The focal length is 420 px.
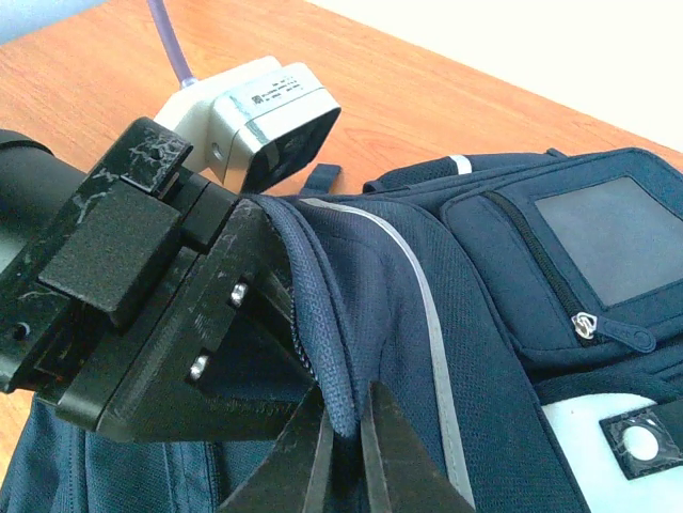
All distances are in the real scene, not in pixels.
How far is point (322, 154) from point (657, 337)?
0.334 meters

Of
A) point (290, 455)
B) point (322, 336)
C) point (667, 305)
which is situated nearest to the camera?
point (290, 455)

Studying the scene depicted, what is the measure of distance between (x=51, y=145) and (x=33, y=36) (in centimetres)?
26.9

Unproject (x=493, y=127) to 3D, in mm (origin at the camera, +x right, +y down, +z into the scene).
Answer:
(172, -145, 473)

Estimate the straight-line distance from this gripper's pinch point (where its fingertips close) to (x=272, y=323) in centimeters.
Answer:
5.5

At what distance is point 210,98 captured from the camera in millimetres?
136

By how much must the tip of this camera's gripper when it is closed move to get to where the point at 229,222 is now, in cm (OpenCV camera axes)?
(-3.2, -4.3, 1.9)

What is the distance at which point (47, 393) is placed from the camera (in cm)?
9.2

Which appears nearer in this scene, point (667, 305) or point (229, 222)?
point (229, 222)

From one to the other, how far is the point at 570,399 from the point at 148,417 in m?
0.206

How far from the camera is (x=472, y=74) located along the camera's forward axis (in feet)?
1.745

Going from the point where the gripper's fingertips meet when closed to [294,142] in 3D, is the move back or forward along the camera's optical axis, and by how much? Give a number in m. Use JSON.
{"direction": "forward", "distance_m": 0.057}

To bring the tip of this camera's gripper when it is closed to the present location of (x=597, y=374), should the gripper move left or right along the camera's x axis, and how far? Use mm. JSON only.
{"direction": "right", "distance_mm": 135}

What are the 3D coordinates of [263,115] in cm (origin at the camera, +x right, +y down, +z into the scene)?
(-2.6, -4.6, 13.9)

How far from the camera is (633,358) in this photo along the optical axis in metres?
0.227

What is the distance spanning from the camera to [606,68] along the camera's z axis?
447 mm

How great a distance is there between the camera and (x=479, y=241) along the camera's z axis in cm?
25.0

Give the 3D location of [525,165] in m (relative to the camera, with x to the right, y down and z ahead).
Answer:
(0.130, -0.064, 0.294)

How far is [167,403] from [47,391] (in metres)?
0.026

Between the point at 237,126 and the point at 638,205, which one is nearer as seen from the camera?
the point at 237,126

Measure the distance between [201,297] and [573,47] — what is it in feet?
1.682

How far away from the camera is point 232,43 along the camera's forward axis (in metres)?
0.586

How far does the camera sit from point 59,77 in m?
0.546

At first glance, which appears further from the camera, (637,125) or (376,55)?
(376,55)

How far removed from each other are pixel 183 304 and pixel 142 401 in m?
0.023

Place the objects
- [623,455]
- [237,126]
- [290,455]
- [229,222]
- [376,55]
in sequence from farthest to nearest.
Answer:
[376,55]
[623,455]
[237,126]
[229,222]
[290,455]

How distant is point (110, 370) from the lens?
0.091 meters
